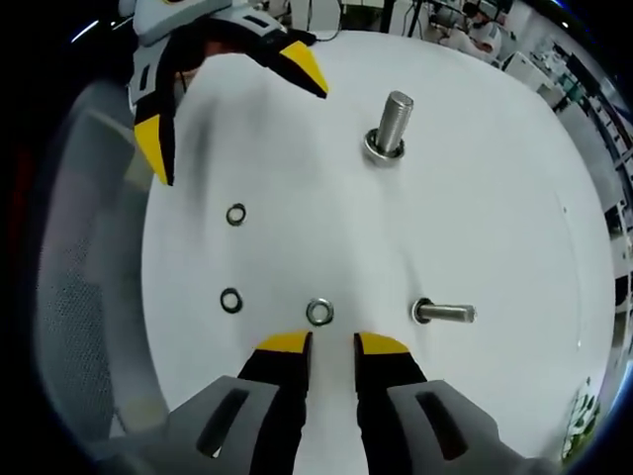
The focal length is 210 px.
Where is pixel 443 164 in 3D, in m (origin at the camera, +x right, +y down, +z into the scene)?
(0.116, -0.075, 0.171)

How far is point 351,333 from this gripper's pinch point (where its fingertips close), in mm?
17

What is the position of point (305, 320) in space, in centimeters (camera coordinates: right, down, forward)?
(-1.3, 5.4, 13.6)

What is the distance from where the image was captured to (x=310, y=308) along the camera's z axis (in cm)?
13.8

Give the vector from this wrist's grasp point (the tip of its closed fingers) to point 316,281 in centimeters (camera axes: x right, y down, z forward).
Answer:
(-0.9, -3.4, 1.7)

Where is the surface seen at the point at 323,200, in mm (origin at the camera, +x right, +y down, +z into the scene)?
(0, -32, 159)

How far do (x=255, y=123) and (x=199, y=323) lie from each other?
19.5 centimetres

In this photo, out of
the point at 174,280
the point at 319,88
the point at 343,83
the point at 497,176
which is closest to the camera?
the point at 319,88

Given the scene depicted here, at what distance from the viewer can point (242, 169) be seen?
0.552 ft

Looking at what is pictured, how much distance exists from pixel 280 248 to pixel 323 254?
3.2 cm

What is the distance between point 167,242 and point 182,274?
36 mm

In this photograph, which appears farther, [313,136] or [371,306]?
[313,136]

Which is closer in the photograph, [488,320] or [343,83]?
[488,320]

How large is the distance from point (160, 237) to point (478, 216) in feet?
0.975

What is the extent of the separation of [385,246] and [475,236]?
9.0 centimetres

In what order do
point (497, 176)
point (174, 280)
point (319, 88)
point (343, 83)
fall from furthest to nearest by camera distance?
1. point (343, 83)
2. point (497, 176)
3. point (174, 280)
4. point (319, 88)

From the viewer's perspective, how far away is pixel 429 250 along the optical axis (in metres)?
0.148

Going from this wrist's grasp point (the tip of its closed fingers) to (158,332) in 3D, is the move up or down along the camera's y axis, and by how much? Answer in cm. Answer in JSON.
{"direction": "down", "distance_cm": 1.8}

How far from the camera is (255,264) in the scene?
0.146 meters

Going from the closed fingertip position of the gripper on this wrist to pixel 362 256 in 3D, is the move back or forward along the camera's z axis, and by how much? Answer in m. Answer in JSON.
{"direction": "forward", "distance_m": 0.022}

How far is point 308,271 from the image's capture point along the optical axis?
14.5cm

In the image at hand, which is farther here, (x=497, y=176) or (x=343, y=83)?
(x=343, y=83)

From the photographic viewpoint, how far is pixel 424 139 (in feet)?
0.589

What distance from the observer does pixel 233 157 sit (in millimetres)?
172

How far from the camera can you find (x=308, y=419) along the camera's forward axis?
0.374ft

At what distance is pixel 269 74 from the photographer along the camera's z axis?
8.44 inches

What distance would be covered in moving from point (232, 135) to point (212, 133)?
0.031 m
